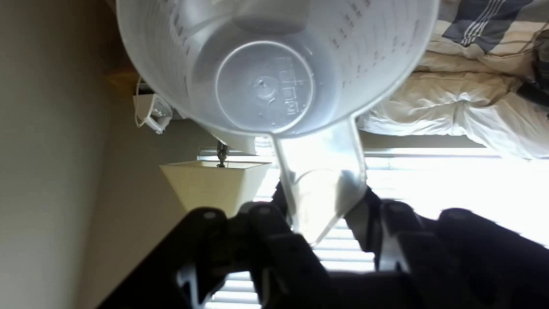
In a top-to-bottom list of what's in the photo, would the measuring cup be placed ahead of the handle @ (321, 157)?
Answer:
yes
Which of the handle or the measuring cup survives longer if the picture is cropped upward from its bottom?
Answer:
the measuring cup
If the two objects were actually the same size, which would look bigger in the image, the measuring cup or the handle?
Answer:
the handle
